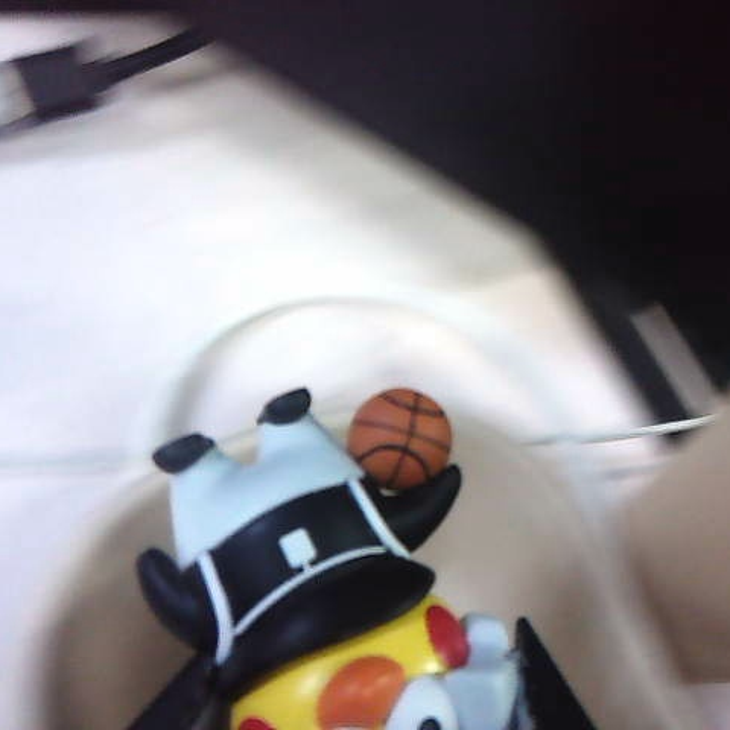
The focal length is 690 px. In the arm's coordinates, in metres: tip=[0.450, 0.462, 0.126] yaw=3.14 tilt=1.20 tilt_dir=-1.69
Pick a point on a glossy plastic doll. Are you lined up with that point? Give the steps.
Glossy plastic doll: pixel (320, 609)
Where the gripper would land if lowered straight down: (379, 631)
Error right in the image: about -0.010 m
Error up in the image: about -0.002 m
Image right, in the arm's axes = (cos(yaw), sin(yaw)) = (cos(3.14), sin(3.14)) = (-1.000, 0.002)
Image up, in the arm's axes = (-sin(yaw), cos(yaw)) = (-0.002, -1.000)
Move = error right * image right + error up * image up = -0.010 * (-1.000, 0.002) + (-0.002) * (-0.002, -1.000) = (0.010, 0.002) m
Goal = tip + move = (0.450, 0.462) + (0.010, 0.002) = (0.460, 0.464) m
Distance to move = sqrt(0.010^2 + 0.002^2) = 0.010 m
Lined up (within 0.02 m)? 0.010 < 0.02, so yes
